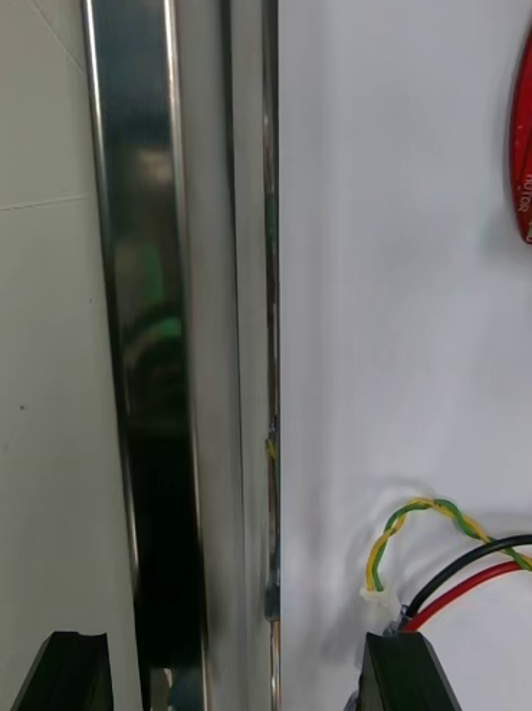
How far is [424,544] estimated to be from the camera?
0.116m

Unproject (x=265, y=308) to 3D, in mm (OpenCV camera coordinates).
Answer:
(0, -8, 101)

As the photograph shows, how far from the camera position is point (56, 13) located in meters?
0.091

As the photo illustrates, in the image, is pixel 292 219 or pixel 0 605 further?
pixel 0 605

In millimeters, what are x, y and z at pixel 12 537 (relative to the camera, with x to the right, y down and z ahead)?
(-53, 38, 115)

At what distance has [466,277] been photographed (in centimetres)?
10.2

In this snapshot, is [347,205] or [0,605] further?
[0,605]

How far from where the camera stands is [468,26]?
0.093 meters

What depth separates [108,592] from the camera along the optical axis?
0.388ft

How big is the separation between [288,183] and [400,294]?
2.8cm

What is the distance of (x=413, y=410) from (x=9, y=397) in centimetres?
7.8

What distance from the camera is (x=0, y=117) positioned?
0.312 ft

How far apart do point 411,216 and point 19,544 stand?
10.1 centimetres

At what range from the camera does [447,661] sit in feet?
0.406

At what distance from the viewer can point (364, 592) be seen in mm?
118

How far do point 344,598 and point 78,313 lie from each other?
0.080 m
